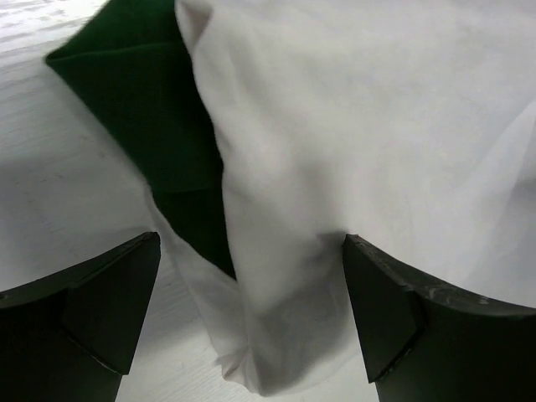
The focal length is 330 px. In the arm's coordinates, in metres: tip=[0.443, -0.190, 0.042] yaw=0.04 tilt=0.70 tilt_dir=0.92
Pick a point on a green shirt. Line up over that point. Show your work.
Green shirt: at (141, 100)
Spot straight below the gripper: (249, 241)
Offset right in the picture ≈ -0.038 m
Offset up in the picture ≈ 0.062 m
Picture right, in the arm's axes = (cos(yaw), sin(yaw)) = (cos(0.04), sin(0.04)) = (0.999, 0.040)
Picture up, in the arm's axes = (-sin(yaw), cos(yaw)) = (-0.040, 0.999)
Move = offset right × picture right + offset up × picture up = -0.038 × (0.999, 0.040) + 0.062 × (-0.040, 0.999) = (-0.040, 0.060) m
New position = tip + move = (0.443, -0.190) + (-0.040, 0.060) = (0.403, -0.130) m
Length of the move = √((-0.040)² + 0.060²) = 0.072 m
Lined up to begin with (within 0.02 m)? 0.072 ≥ 0.02, so no
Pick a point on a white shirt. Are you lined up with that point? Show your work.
White shirt: at (360, 151)
Spot straight below the gripper: (249, 241)
Offset right in the picture ≈ 0.052 m
Offset up in the picture ≈ 0.038 m
Picture right, in the arm's axes = (cos(yaw), sin(yaw)) = (cos(0.04), sin(0.04)) = (0.999, 0.040)
Picture up, in the arm's axes = (-sin(yaw), cos(yaw)) = (-0.040, 0.999)
Move = offset right × picture right + offset up × picture up = 0.052 × (0.999, 0.040) + 0.038 × (-0.040, 0.999) = (0.050, 0.040) m
New position = tip + move = (0.443, -0.190) + (0.050, 0.040) = (0.493, -0.150) m
Length of the move = √(0.050² + 0.040²) = 0.064 m
Lined up (within 0.02 m)? 0.064 ≥ 0.02, so no
